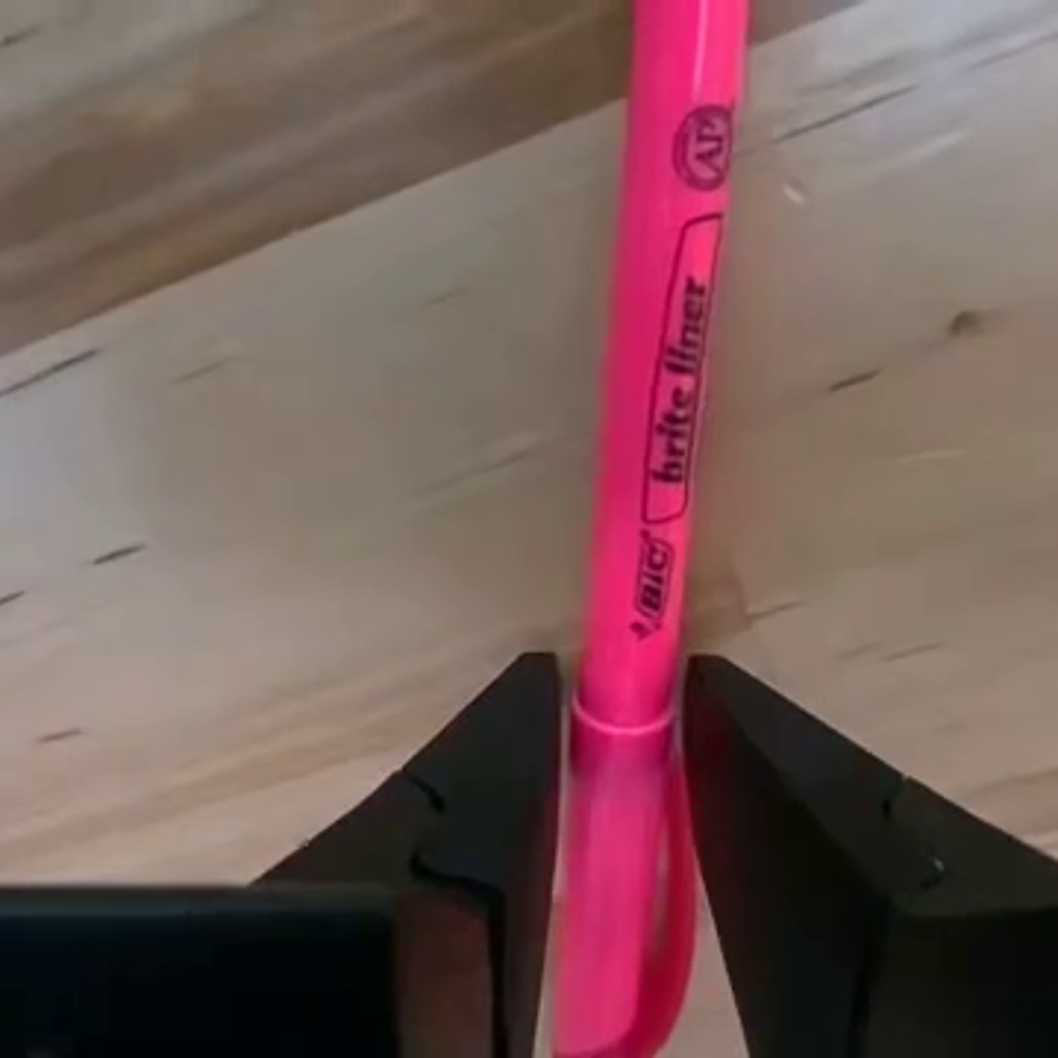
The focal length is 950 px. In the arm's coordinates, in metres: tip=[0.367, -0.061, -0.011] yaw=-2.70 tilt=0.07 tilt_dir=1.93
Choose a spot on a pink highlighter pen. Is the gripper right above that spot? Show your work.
Pink highlighter pen: at (665, 442)
Spot straight below the gripper: (638, 702)
Offset right in the image: about 0.001 m
Offset up in the image: about 0.033 m
Image right, in the arm's axes = (cos(yaw), sin(yaw)) = (cos(-2.70), sin(-2.70)) = (-0.904, -0.427)
Image up, in the arm's axes = (-sin(yaw), cos(yaw)) = (0.427, -0.904)
Move = offset right * image right + offset up * image up = 0.001 * (-0.904, -0.427) + 0.033 * (0.427, -0.904) = (0.013, -0.030) m
Target = tip + move = (0.367, -0.061) + (0.013, -0.030) = (0.380, -0.091) m
Distance to move = sqrt(0.013^2 + (-0.030)^2) = 0.033 m
Lined up (within 0.02 m)? 0.033 >= 0.02, so no
